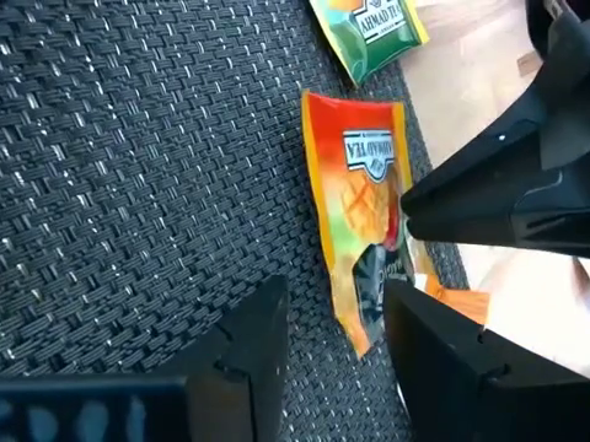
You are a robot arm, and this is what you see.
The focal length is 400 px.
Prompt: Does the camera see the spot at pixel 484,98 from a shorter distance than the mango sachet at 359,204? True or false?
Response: false

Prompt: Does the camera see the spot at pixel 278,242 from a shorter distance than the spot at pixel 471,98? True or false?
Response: true

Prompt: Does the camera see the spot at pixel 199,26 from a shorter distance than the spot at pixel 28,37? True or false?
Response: false

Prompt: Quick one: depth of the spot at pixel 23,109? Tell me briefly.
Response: About 0.073 meters from the camera.

